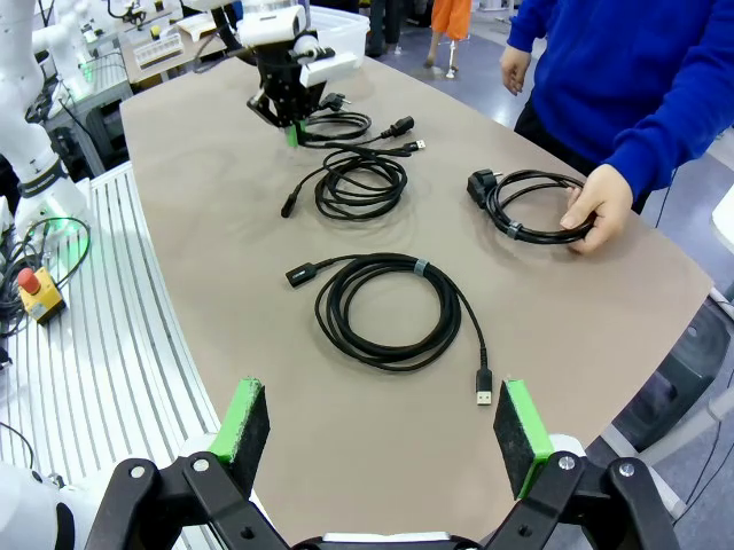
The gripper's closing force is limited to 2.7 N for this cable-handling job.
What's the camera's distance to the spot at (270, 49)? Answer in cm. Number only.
44.8

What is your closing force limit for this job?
2.7 N

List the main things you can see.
Black cables, tabletop, robot grippers, person's hands, emergency-stop button

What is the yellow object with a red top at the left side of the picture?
An emergency-stop button

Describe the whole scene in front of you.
You are looking down at a tan tabletop with several coiled black cables on it, and your black gripper fingers with green edges are at the bottom of the view. A person in a blue sweater reaches in from the right to hold one of the coils, while another robot gripper is near the cables at the far end. White robotic equipment stands to the left in what looks like a lab or workshop.

